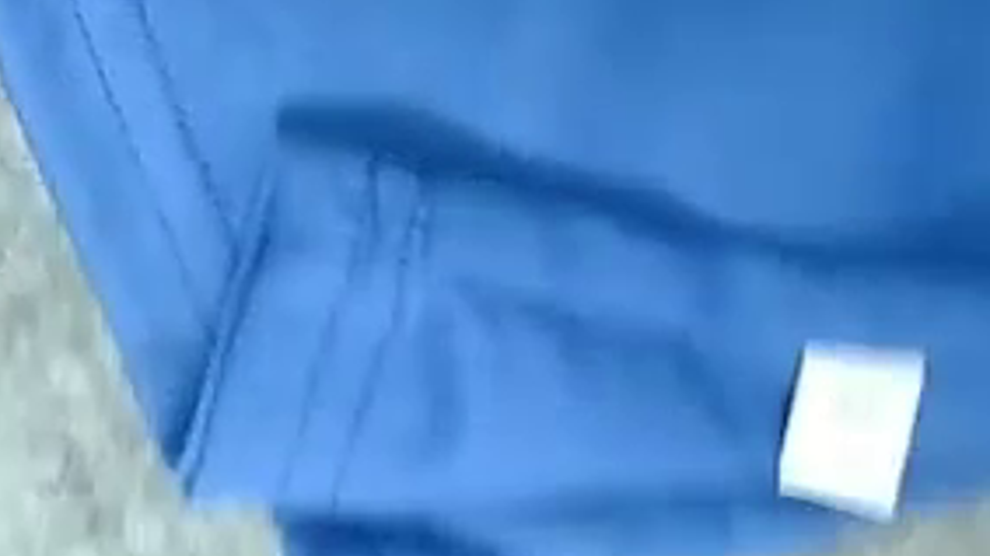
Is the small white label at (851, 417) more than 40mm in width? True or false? False.
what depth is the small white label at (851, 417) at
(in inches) 7.7in.
